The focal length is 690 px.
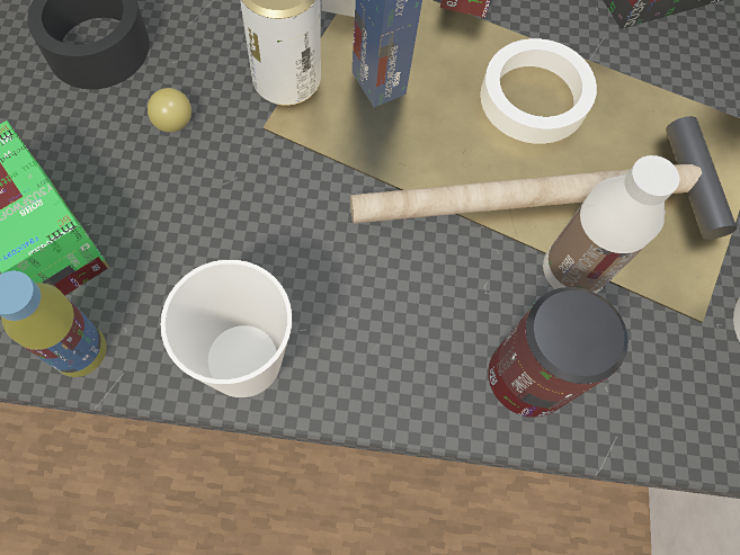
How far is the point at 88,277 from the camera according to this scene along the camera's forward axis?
0.572 metres

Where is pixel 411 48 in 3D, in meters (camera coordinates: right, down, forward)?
(0.036, -0.199, 0.604)

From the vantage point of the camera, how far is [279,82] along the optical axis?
61.7 cm

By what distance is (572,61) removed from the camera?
2.166ft

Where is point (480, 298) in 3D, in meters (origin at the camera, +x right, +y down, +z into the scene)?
(0.093, 0.018, 0.593)

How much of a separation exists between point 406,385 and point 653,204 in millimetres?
228

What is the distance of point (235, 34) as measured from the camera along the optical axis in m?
0.685

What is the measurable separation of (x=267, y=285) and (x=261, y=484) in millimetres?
998

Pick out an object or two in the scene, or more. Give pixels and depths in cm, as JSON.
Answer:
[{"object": "cup", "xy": [228, 327], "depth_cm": 56.2}, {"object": "ball", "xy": [169, 109], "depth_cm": 60.5}, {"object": "box", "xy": [19, 211], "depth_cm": 50.8}]

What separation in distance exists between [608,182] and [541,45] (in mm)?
228

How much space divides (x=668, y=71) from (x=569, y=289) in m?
0.347

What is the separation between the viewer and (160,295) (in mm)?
577

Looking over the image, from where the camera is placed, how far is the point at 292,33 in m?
0.562

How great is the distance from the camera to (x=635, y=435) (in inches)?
21.96

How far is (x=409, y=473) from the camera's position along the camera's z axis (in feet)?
4.636
